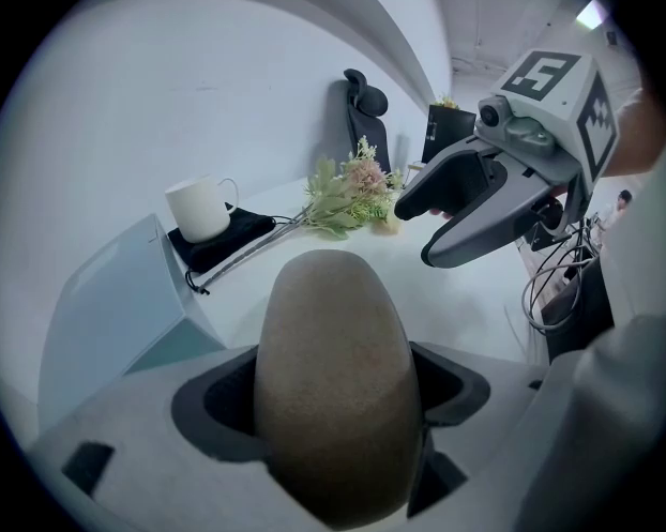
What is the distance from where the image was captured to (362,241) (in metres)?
0.214

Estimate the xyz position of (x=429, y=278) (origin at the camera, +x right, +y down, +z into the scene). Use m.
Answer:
(0.108, 0.014, 0.163)

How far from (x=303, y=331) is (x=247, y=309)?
3.31 inches

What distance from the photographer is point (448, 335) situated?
114 mm

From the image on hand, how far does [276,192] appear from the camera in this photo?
0.419m

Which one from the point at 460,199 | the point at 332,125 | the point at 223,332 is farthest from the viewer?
the point at 332,125

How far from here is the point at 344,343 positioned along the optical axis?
6.2 centimetres

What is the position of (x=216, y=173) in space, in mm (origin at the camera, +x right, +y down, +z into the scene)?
(-281, -222, 312)

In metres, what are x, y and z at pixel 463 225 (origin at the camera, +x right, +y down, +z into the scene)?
(0.075, -0.024, 0.077)

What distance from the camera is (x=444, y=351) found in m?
0.067

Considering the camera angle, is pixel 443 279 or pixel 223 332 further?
pixel 443 279

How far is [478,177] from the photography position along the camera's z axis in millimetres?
107

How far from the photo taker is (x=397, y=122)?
974mm

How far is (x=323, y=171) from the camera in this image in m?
0.195

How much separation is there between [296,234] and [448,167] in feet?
0.644

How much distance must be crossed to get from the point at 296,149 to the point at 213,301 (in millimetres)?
539

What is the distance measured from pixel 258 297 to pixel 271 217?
0.161 metres

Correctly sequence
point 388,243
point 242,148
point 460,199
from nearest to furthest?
point 460,199
point 388,243
point 242,148

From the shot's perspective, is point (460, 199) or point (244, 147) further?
point (244, 147)

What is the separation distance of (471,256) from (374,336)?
2.98 inches

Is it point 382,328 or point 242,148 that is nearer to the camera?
point 382,328

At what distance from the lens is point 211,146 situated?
10.66 inches

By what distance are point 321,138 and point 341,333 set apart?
0.693 m
